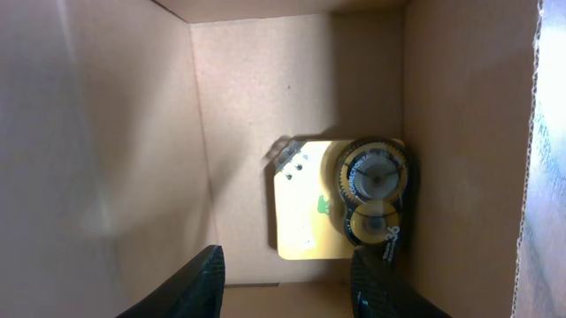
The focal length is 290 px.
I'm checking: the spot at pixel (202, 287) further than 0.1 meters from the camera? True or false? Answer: False.
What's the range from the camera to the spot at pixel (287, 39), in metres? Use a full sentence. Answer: The range from the camera to the spot at pixel (287, 39) is 0.175 meters.
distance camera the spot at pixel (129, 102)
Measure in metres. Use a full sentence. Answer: From the viewpoint of this photo, the spot at pixel (129, 102) is 0.121 meters away.
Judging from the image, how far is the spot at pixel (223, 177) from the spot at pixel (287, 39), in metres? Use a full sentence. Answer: The distance separating the spot at pixel (223, 177) and the spot at pixel (287, 39) is roughly 0.098 meters.
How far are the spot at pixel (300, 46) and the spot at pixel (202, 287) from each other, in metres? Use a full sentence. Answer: The spot at pixel (300, 46) and the spot at pixel (202, 287) are 0.148 meters apart.
